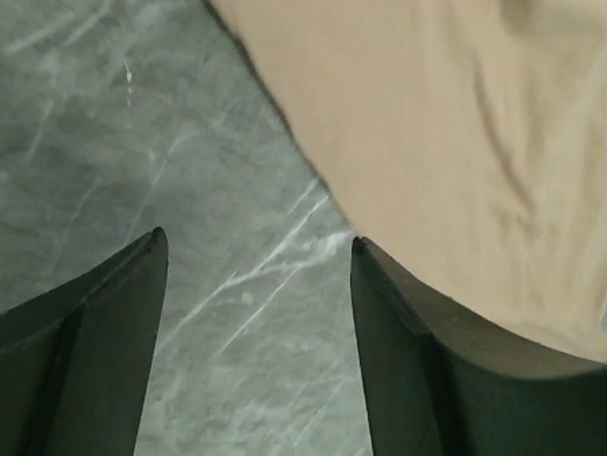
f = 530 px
Where is the fabric at [472, 31] left-right relative to the gripper fingers, and how far? Round it. right by 11 cm
If the end effector travels 7.3 cm straight along where it's pointed, does it stop short of the fabric at [472, 31]? yes
